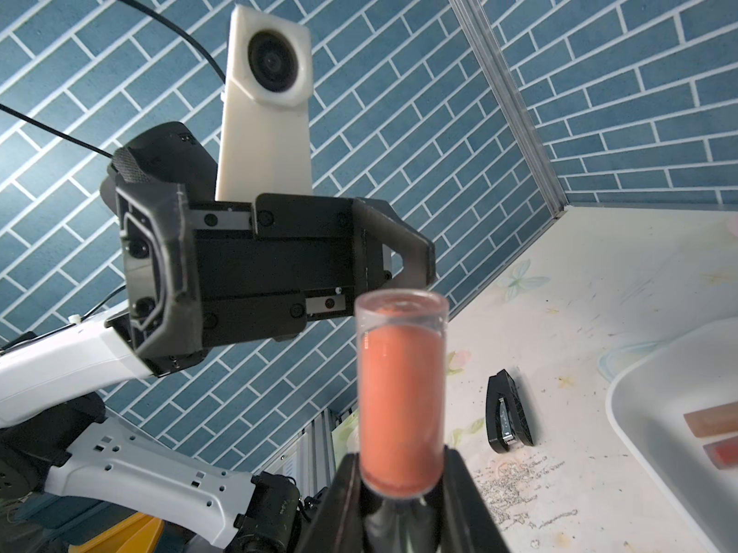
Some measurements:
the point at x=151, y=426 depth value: 0.650 meters
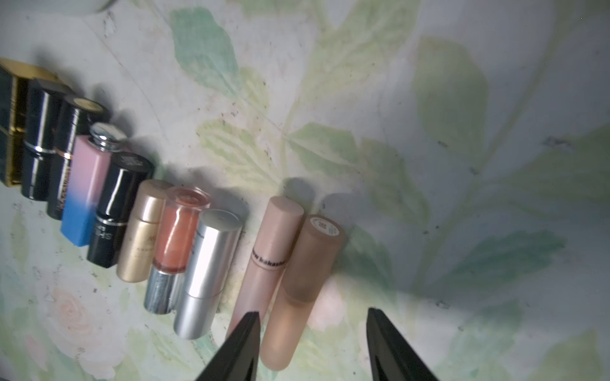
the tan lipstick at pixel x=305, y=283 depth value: 0.098 meters
